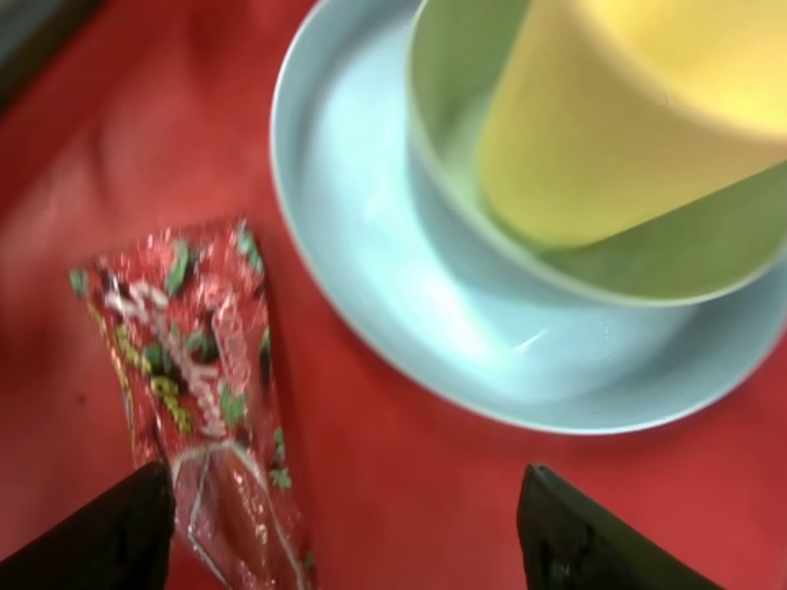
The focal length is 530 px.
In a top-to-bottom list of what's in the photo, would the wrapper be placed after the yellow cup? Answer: yes
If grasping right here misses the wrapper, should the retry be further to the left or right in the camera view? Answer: left
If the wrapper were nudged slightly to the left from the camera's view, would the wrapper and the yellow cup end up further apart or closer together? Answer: further apart
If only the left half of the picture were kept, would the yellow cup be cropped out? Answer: yes
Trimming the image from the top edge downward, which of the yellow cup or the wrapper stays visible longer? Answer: the wrapper
